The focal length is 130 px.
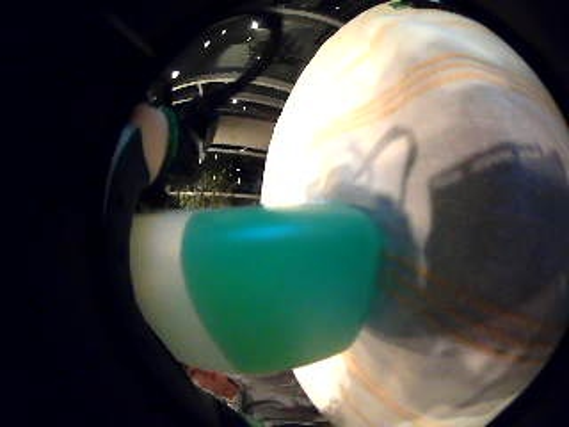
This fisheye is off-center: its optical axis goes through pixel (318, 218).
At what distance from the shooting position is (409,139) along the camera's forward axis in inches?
1.27

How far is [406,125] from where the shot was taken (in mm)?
32

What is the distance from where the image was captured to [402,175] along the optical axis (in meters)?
0.036

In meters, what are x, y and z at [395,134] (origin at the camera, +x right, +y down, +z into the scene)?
(0.026, -0.028, 0.036)

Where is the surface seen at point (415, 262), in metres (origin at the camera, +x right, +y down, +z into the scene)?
(0.028, 0.013, 0.032)

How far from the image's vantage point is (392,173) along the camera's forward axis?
0.128 ft

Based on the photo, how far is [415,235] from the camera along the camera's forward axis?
0.033 m

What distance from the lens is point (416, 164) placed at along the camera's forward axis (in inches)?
1.25

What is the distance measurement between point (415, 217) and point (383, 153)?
24mm

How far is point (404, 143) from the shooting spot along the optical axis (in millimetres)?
34

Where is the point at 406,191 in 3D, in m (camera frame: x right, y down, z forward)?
(0.026, -0.008, 0.035)

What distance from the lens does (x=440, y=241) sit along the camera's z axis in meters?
0.026

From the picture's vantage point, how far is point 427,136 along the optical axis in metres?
0.027
